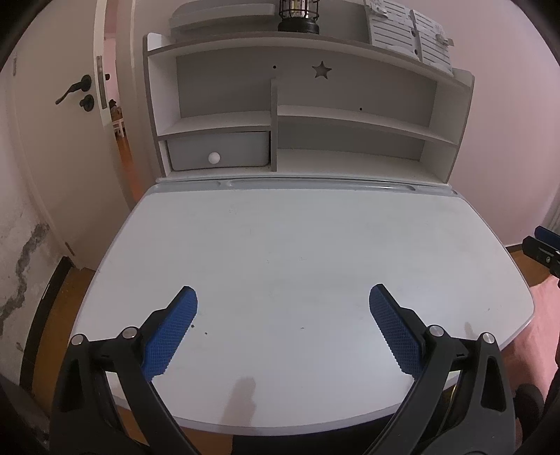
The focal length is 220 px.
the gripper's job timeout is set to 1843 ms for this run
(1) Depth to the small drawer at pixel (x=219, y=149), please. I need it in millimeters.
Solution: Roughly 425 mm from the viewpoint.
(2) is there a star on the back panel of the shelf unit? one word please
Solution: yes
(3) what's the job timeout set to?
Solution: 1843 ms
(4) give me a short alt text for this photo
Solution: a bare white desk with a grey and white shelf hutch at the back, next to a door.
(5) How far into the scene is the pale grey desk at pixel (x=298, y=245), counting from the camera, in millimeters?
Solution: 293 mm or so.
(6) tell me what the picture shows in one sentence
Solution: a robot gripper's dark fingers reach over an empty white desk with a shelf hutch along its back edge, with a door on the left and a pinkish wall on the right.
